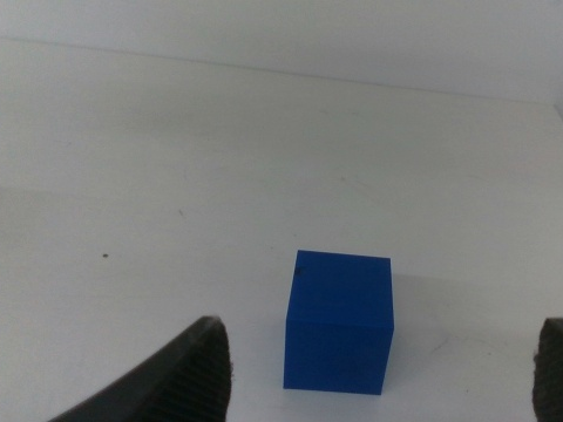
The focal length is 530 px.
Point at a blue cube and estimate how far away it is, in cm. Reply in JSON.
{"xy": [338, 319], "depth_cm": 24.0}
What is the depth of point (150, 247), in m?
0.345
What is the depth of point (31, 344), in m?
0.274
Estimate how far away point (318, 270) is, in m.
0.265
